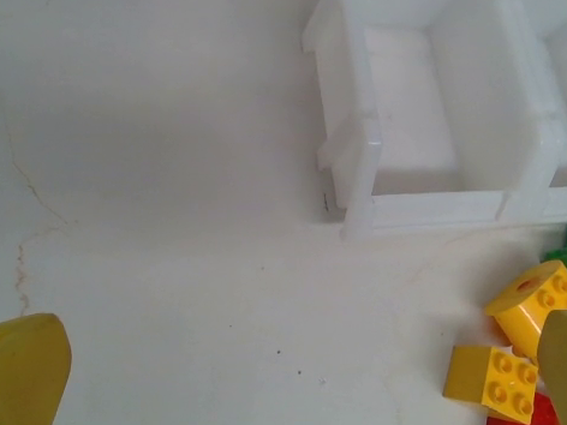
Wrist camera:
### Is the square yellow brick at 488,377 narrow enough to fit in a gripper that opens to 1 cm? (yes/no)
no

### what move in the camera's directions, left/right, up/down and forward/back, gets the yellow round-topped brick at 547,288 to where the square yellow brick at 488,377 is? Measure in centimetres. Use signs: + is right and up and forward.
-4.8, -4.1, -2.9

